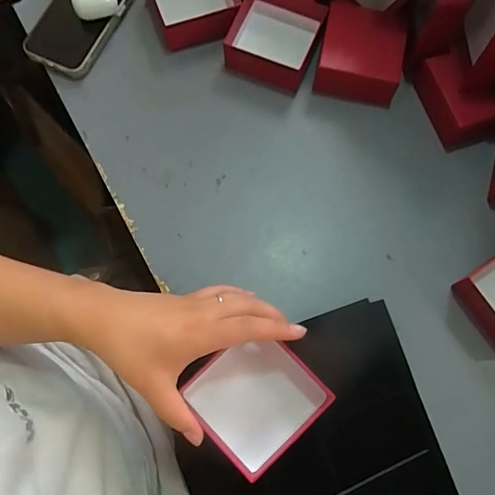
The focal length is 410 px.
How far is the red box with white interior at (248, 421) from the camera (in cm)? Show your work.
Opposite edges: (212, 440), (297, 356)
True size ≈ 9.4 cm
Apparent size = √((297 − 212)² + (440 − 356)²) = 120 px
Depth = focal length × true size ÷ apparent size = 410 × 9.4 ÷ 120 = 32.1 cm
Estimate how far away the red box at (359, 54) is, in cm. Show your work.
Opposite edges: (372, 10), (352, 101)
True size ≈ 10.1 cm
Apparent size = √((372 − 352)² + (101 − 10)²) = 93 px
Depth = focal length × true size ÷ apparent size = 410 × 10.1 ÷ 93 = 44.5 cm
